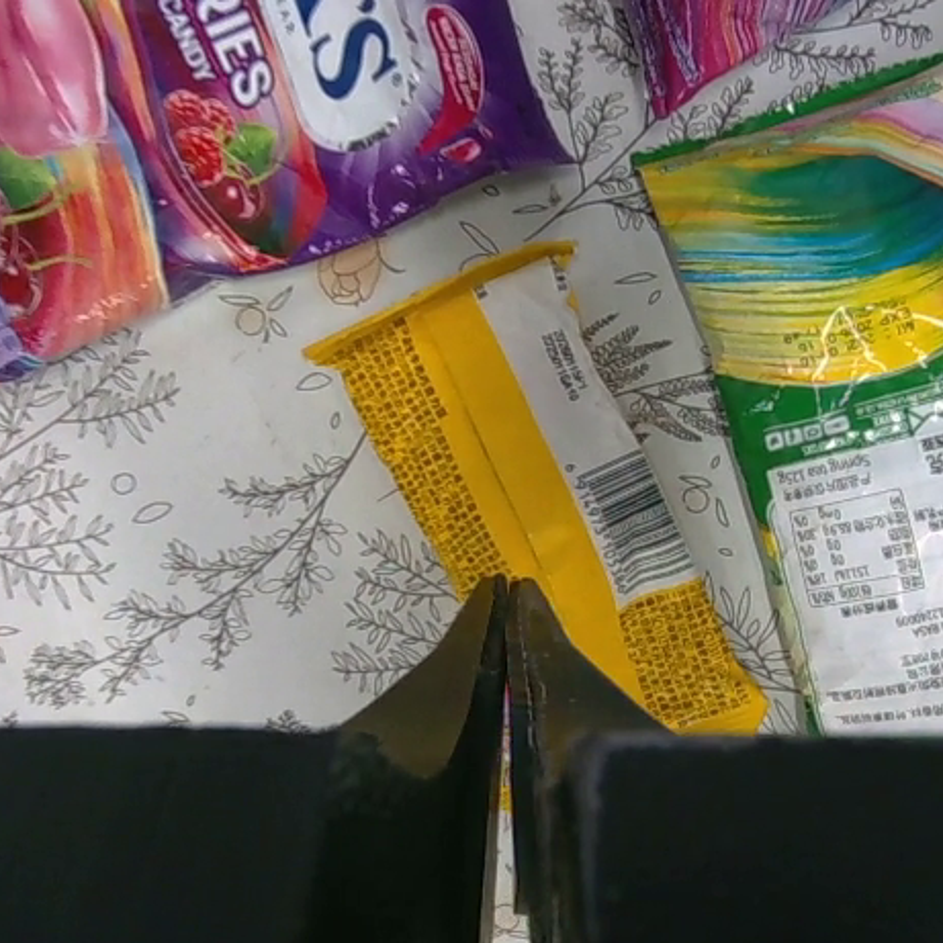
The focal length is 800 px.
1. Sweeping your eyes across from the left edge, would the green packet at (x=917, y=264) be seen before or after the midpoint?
after
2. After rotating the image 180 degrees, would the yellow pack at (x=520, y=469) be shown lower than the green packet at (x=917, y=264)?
no
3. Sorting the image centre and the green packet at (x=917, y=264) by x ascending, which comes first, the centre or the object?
the centre
